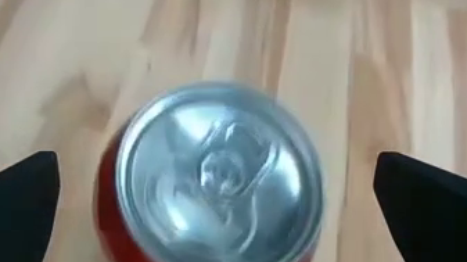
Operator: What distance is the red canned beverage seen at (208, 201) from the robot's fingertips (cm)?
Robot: 0.7 cm
